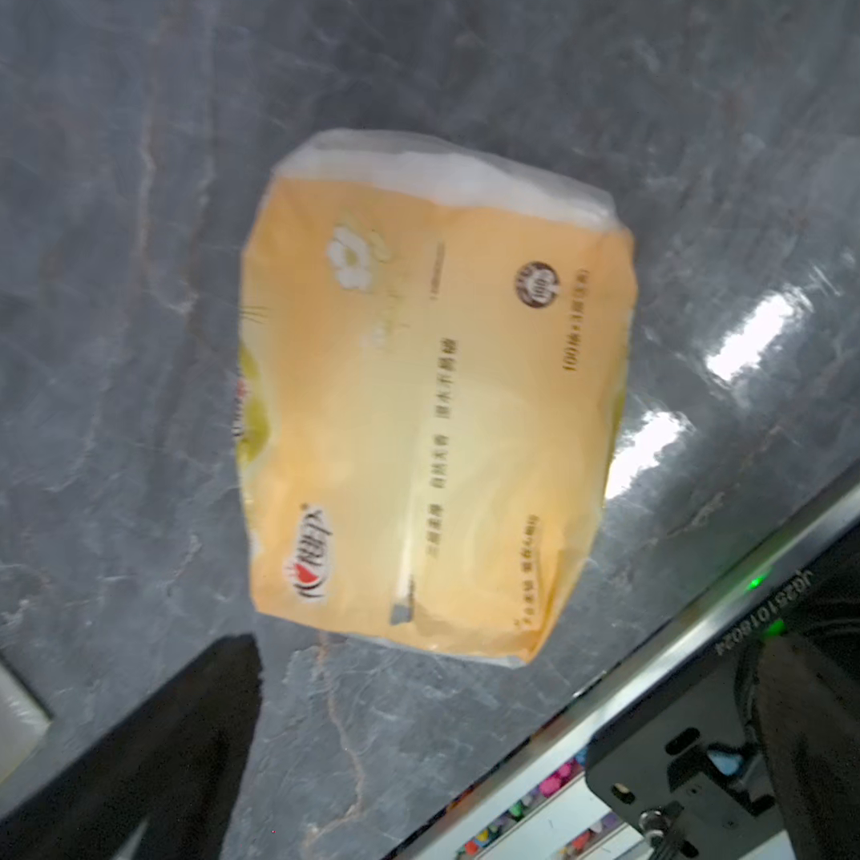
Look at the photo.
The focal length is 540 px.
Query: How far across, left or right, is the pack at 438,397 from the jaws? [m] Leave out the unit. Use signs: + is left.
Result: +0.022
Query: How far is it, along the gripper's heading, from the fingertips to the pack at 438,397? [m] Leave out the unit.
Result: 0.065
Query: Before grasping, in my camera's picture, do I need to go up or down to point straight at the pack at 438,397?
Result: up
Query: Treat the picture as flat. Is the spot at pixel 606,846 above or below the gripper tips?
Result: below
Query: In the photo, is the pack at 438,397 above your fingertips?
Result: yes
